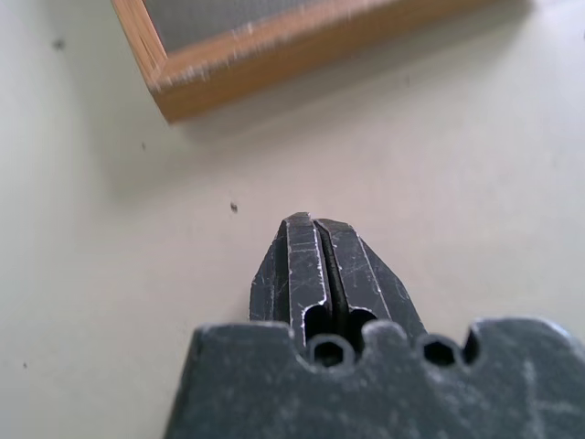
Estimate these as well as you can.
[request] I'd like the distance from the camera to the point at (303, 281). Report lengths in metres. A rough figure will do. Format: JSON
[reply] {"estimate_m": 0.07}
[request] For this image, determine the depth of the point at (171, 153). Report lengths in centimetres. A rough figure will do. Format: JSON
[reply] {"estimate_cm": 13}
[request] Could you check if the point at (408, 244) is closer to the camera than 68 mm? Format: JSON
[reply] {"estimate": false}
